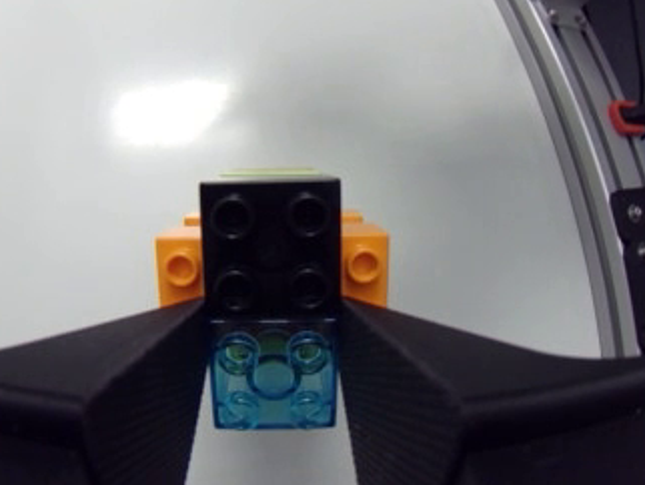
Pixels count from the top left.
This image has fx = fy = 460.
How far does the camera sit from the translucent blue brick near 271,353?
105 millimeters
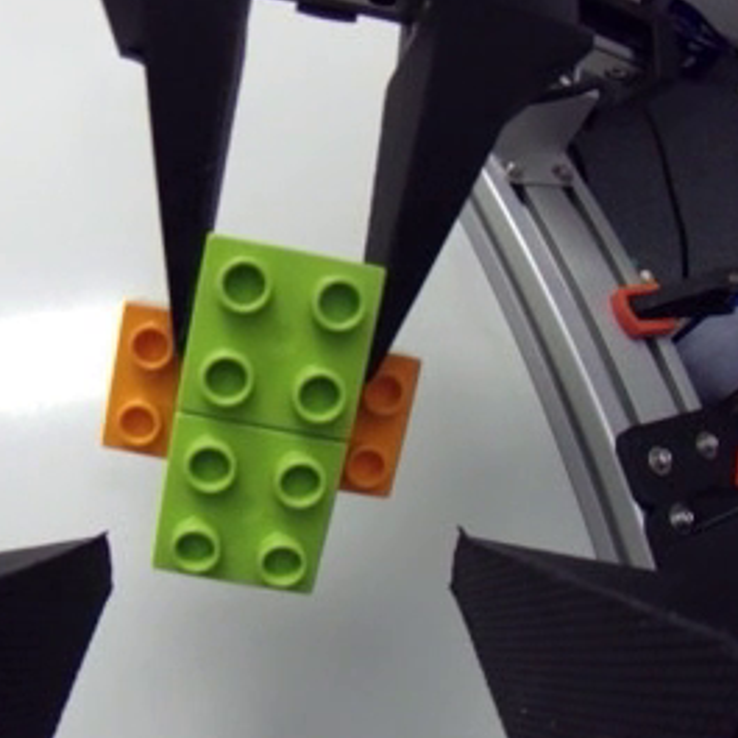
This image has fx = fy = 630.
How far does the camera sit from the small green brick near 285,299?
107 millimeters
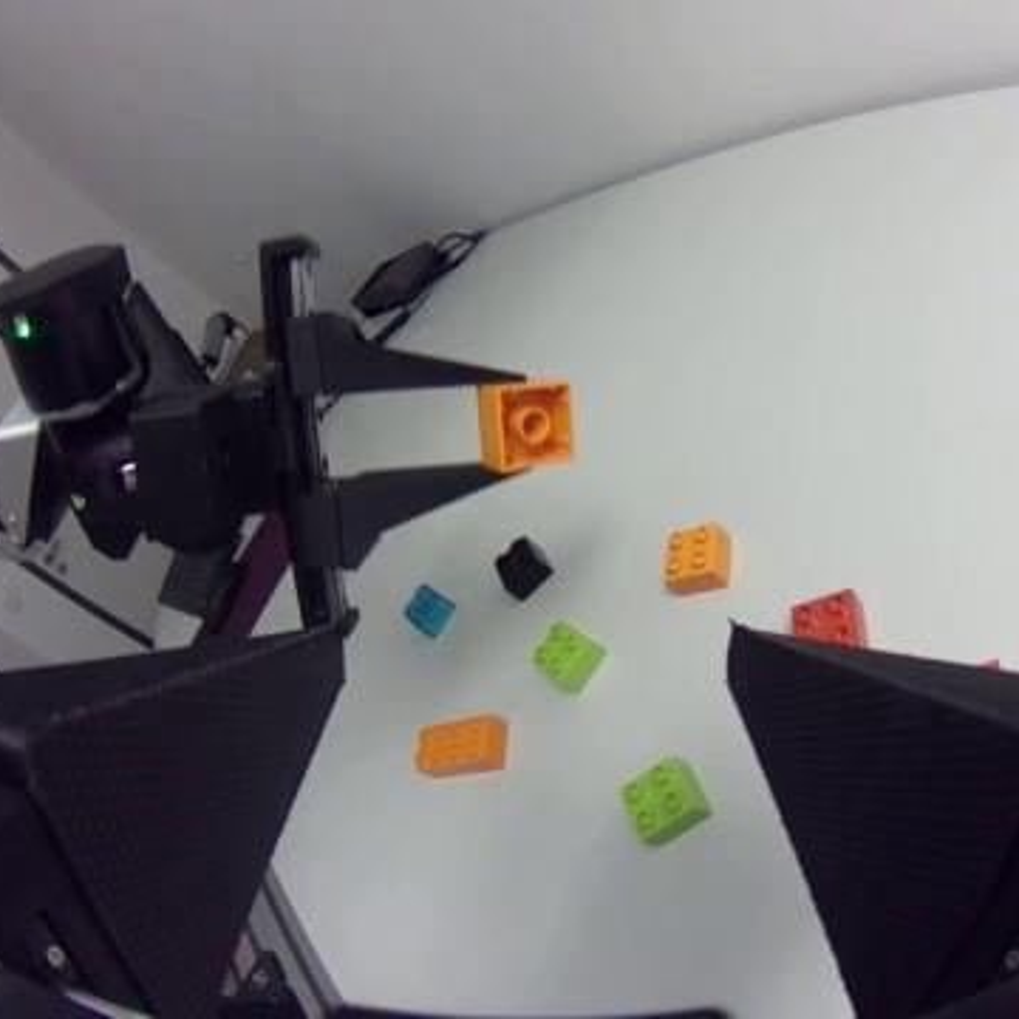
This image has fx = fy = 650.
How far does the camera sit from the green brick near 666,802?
261 millimeters
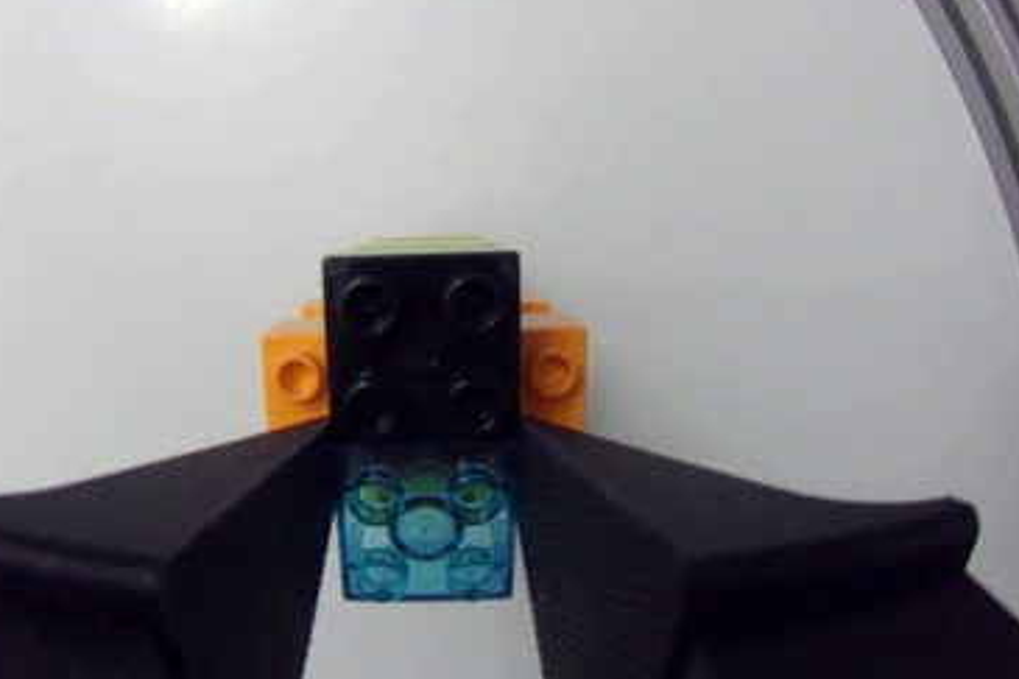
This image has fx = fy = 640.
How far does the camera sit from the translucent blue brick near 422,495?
105 millimeters
